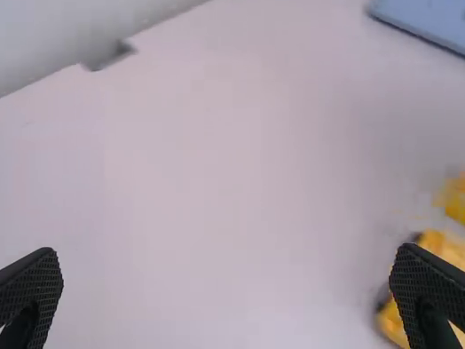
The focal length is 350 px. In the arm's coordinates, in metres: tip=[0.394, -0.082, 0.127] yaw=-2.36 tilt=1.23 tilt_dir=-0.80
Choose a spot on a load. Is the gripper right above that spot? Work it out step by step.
Load: pixel (447, 265)
Spot straight below the gripper: below the picture
Gap right in the picture ≈ 0.048 m
Gap up in the picture ≈ -0.008 m (measured in the arm's xy plane; from this camera angle, the point appears above the landing spot)
Picture right, in the arm's axes = (cos(yaw), sin(yaw)) = (cos(-2.36), sin(-2.36)) = (-0.710, -0.704)
Picture up, in the arm's axes = (-sin(yaw), cos(yaw)) = (0.704, -0.710)
Move = gap right * picture right + gap up * picture up = 0.048 * (-0.710, -0.704) + (-0.008) * (0.704, -0.710) = (-0.040, -0.028) m
Goal = tip + move = (0.394, -0.082) + (-0.040, -0.028) = (0.354, -0.110) m
Length of the move = sqrt((-0.040)^2 + (-0.028)^2) = 0.049 m
Lined up (within 0.02 m)? 0.049 >= 0.02, so no
